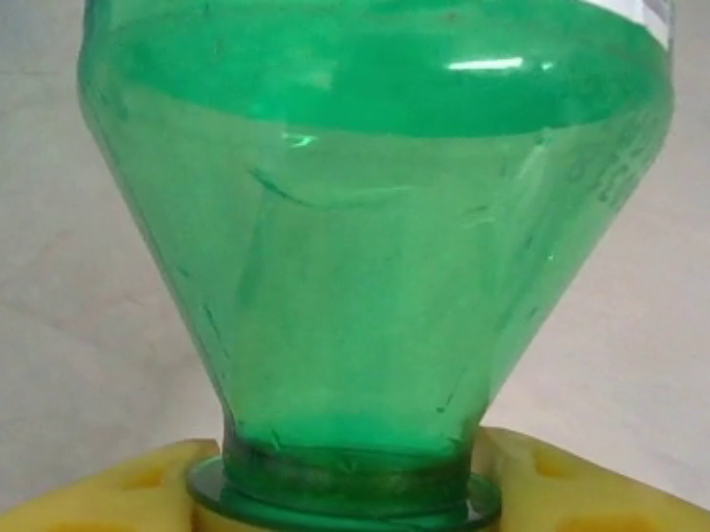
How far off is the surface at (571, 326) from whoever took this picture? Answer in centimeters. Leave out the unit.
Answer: 19.5
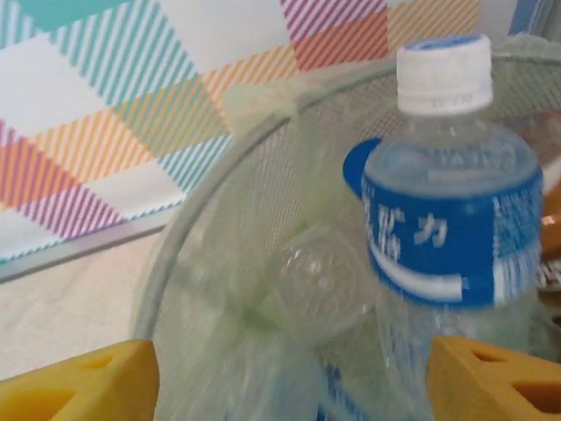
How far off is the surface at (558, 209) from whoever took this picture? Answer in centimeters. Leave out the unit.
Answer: 17.5
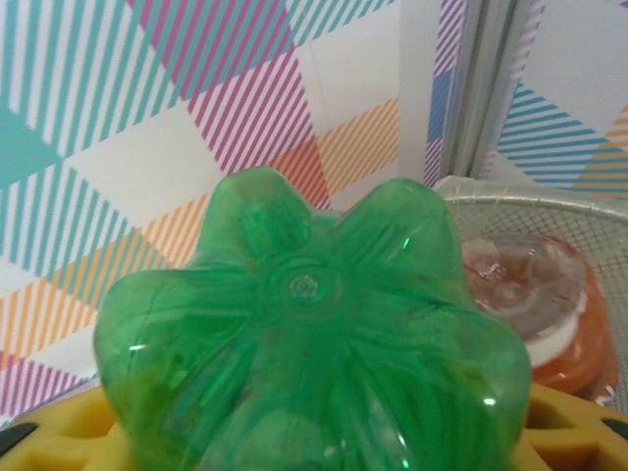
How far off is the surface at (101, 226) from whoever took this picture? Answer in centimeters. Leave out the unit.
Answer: 30.7
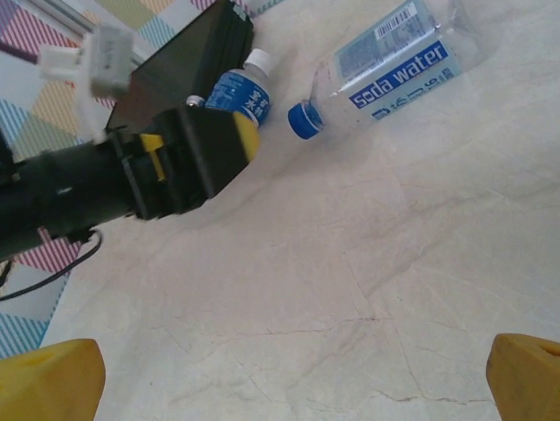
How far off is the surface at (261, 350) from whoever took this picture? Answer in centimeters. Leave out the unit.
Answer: 32.2
